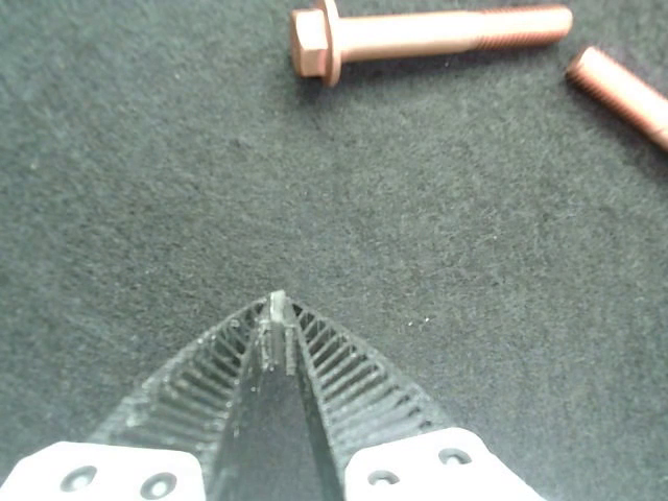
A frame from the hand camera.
The spot at <42, 100> — depth? Tell me briefly. I'd estimate 12.3 centimeters.
The spot at <81, 17> — depth? Tell me briefly. I'd estimate 12.3 centimeters.
The spot at <140, 164> — depth? Tell me briefly. I'd estimate 12.5 centimeters.
The spot at <89, 113> — depth? Tell me briefly. I'd estimate 12.4 centimeters.
